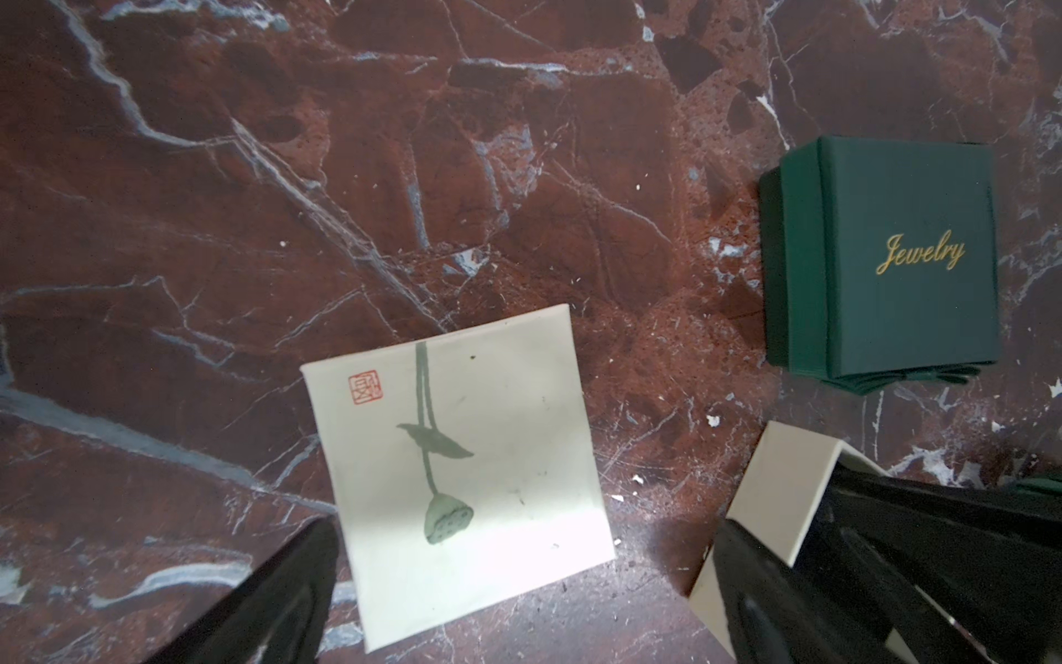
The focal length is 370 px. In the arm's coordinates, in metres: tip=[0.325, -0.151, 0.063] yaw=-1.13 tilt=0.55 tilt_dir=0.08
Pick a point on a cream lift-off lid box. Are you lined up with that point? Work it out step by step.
Cream lift-off lid box: at (455, 427)
Going straight down, the gripper lands at: (509, 494)
Gap right in the picture: about -0.018 m
Gap up in the picture: about 0.022 m
Picture right, in the arm's axes = (cos(yaw), sin(yaw)) = (cos(-1.13), sin(-1.13)) = (0.427, -0.904)
Picture up, in the arm's axes = (-sin(yaw), cos(yaw)) = (0.904, 0.427)
Move = gap right * picture right + gap up * picture up = -0.018 * (0.427, -0.904) + 0.022 * (0.904, 0.427) = (0.012, 0.026) m
Goal = tip + move = (0.325, -0.151) + (0.012, 0.026) = (0.337, -0.125) m
Distance to move = sqrt(0.012^2 + 0.026^2) = 0.029 m
Lined up (within 0.02 m)? 0.029 >= 0.02, so no
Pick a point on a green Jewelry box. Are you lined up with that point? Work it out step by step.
Green Jewelry box: at (875, 213)
Going straight down, the gripper lands at: (509, 494)
Gap right in the picture: about 0.136 m
Gap up in the picture: about 0.093 m
Picture right, in the arm's axes = (cos(yaw), sin(yaw)) = (cos(-1.13), sin(-1.13)) = (0.427, -0.904)
Picture up, in the arm's axes = (-sin(yaw), cos(yaw)) = (0.904, 0.427)
Move = gap right * picture right + gap up * picture up = 0.136 * (0.427, -0.904) + 0.093 * (0.904, 0.427) = (0.142, -0.083) m
Goal = tip + move = (0.325, -0.151) + (0.142, -0.083) = (0.467, -0.234) m
Distance to move = sqrt(0.142^2 + (-0.083)^2) = 0.164 m
Lined up (within 0.02 m)? 0.164 >= 0.02, so no
